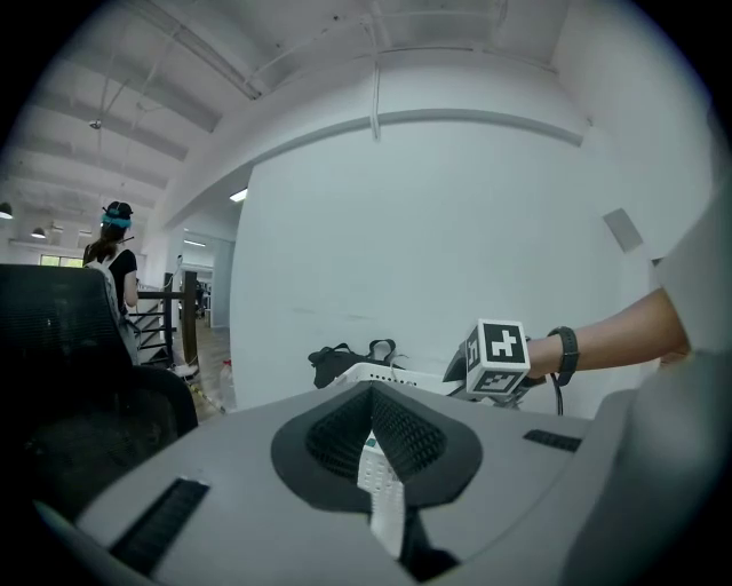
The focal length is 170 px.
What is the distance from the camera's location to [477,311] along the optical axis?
2.006 feet

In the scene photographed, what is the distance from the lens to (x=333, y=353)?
0.670 meters

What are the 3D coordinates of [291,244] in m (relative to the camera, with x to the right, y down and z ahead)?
(-0.428, -0.275, 0.874)

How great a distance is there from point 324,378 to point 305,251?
0.607 metres

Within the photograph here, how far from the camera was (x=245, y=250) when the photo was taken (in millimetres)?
1000

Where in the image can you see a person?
(116, 247)

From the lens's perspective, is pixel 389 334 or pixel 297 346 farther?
pixel 297 346

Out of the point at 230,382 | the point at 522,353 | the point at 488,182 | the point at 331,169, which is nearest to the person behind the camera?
the point at 522,353

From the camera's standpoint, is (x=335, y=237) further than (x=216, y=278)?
No

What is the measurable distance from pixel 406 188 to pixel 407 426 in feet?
2.799

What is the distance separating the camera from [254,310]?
950 mm

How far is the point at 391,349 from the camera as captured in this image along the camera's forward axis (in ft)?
2.196

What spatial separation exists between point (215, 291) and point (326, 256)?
462.4cm

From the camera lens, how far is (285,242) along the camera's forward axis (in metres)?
0.887

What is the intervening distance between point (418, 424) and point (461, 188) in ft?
2.842

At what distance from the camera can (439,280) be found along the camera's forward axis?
658 mm

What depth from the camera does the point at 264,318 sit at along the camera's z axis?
920mm

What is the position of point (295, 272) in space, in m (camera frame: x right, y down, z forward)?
(-0.386, -0.114, 0.856)
